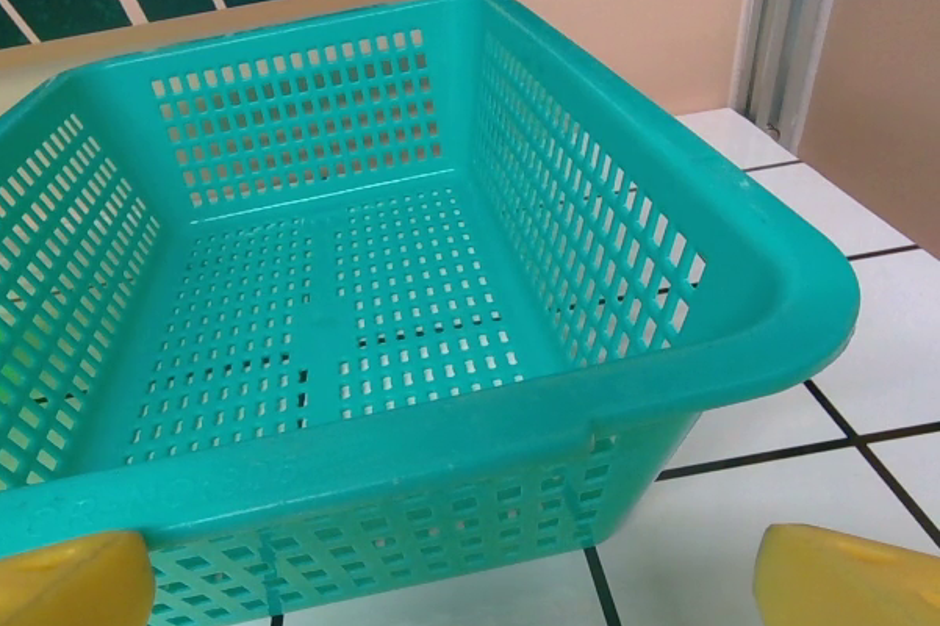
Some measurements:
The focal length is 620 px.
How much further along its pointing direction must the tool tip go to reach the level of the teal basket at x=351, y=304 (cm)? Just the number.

21.7

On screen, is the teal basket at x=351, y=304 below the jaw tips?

no

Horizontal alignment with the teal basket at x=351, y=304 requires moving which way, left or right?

left

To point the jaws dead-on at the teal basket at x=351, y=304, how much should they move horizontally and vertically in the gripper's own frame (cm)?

left 4.7 / down 5.3

